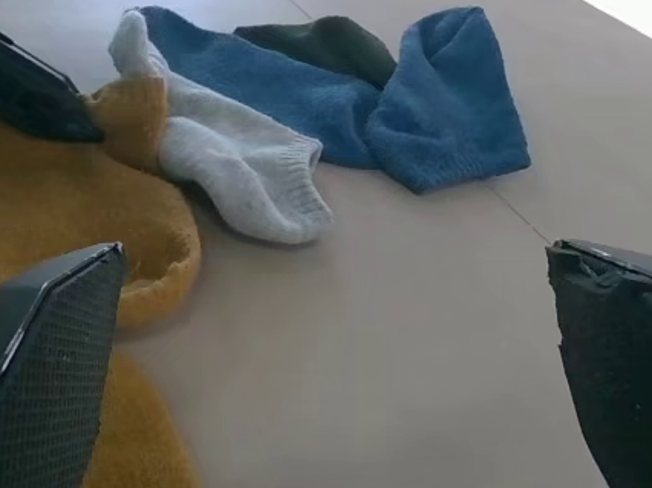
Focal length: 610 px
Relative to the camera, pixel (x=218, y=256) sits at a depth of 24.4 cm.
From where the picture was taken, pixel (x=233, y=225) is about 25.3 cm away.
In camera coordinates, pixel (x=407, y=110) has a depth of 33.5 cm.
